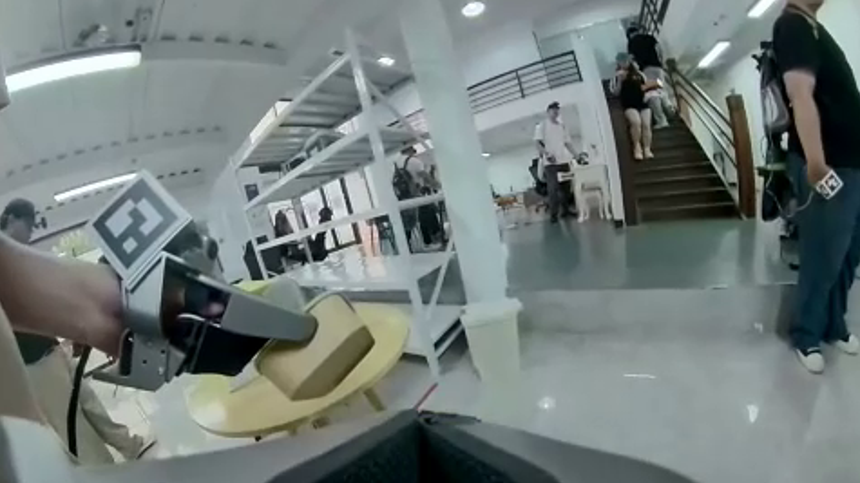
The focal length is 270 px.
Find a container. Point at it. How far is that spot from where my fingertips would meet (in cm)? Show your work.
Where the fingertips would meet: at (401, 399), depth ~ 10.7 cm
Container: at (324, 355), depth ~ 21.8 cm
Forward = object depth - fingertip depth = 21.8 - 10.7 = 11.1 cm
Right of the fingertips ~ -7.1 cm
Down from the fingertips ~ 1.9 cm
Distance = sqrt(forward**2 + right**2 + down**2) = sqrt(11.1**2 + (-7.1)**2 + 1.9**2) = 13.3 cm
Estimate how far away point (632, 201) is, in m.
2.50
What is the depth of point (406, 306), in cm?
239.0
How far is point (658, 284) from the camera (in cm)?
126.3
